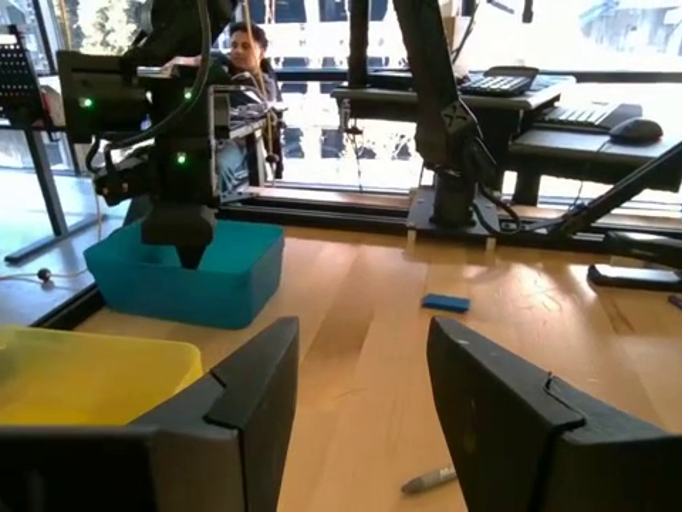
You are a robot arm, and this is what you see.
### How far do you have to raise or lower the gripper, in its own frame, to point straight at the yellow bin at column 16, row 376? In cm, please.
Down 15.3 cm

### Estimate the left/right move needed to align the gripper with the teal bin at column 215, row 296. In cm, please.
Left 12.1 cm

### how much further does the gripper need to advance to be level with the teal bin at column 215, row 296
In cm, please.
32.3 cm

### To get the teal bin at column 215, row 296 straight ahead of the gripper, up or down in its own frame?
Down

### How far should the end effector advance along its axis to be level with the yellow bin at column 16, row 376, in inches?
8.3 in

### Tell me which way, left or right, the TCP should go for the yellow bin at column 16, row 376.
Left

